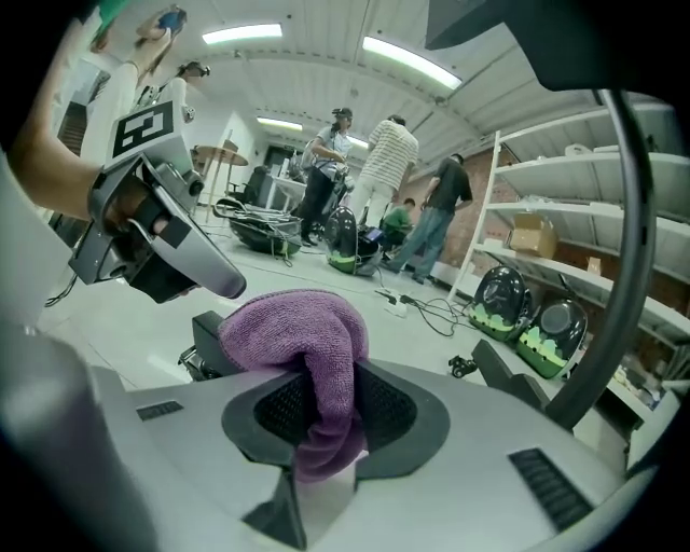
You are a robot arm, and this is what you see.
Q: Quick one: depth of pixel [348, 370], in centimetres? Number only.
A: 8.6
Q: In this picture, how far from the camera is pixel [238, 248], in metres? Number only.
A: 0.828
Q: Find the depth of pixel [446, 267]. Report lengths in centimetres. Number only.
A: 230.1
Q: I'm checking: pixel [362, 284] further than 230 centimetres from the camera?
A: No.
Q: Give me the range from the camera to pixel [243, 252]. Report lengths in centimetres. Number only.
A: 77.6
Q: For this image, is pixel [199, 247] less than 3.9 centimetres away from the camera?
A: No.
